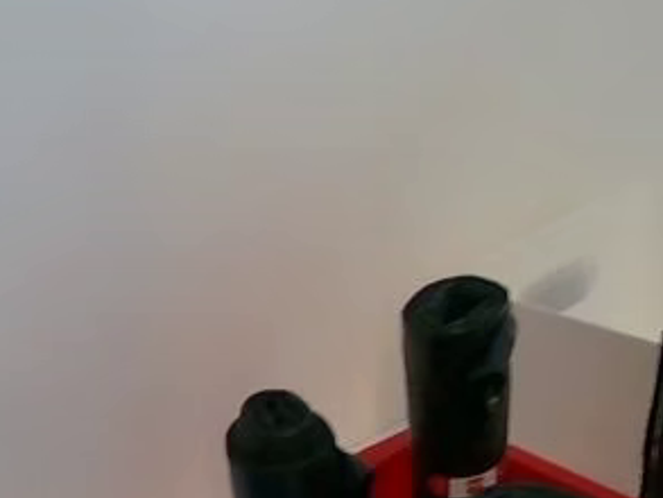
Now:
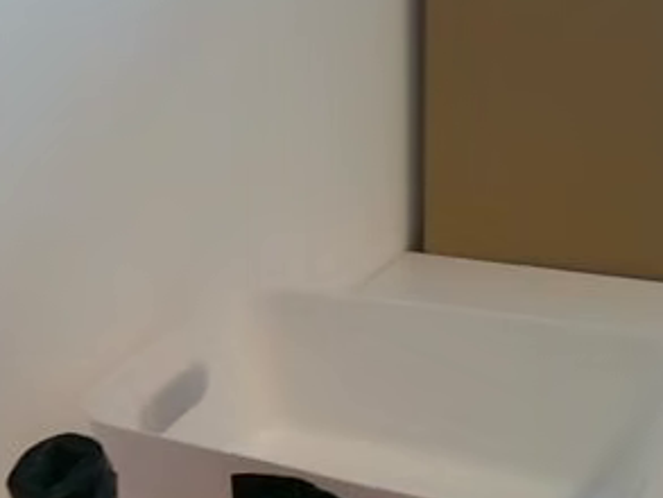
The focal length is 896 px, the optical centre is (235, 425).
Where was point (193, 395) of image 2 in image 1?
[578, 293]
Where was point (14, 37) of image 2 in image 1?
out of view
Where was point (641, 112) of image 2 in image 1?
out of view
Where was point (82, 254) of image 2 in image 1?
[484, 124]
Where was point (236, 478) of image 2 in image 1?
out of view
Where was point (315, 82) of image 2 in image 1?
out of view
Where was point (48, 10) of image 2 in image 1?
out of view
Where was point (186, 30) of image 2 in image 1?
out of view
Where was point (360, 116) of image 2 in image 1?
out of view
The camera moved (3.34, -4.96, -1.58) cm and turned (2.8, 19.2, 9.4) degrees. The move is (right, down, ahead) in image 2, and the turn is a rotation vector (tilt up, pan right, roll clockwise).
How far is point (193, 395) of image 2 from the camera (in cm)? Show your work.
Same point in image 1: (578, 293)
Lens distortion: small
Without the rotation = (578, 293) rotated by (-2.8, -19.2, -9.4) degrees = (242, 318)
Shift in y = 318 - 395 = -77 px
Pixels from centre = 318 - 425 = -107 px
Depth = (focal length * move down - pixels from centre * move ahead) / shift = (896 * (-4.96) - (-107) * (-1.58)) / (-77) = (-4444.16 - 169.06) / (-77) = -4613.22 / (-77) = 59.9 cm
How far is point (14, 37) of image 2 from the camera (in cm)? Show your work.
Same point in image 1: out of view, so can't triangulate
Depth ~ 48.5 cm
